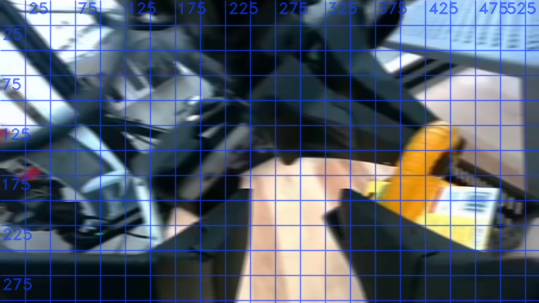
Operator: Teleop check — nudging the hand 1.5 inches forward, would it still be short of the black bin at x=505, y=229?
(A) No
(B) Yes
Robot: B
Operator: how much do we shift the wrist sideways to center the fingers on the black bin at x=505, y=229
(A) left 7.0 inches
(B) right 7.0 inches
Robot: B
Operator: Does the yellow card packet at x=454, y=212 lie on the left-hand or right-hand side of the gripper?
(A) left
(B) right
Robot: B
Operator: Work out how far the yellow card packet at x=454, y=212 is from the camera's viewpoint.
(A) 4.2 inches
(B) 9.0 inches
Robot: B
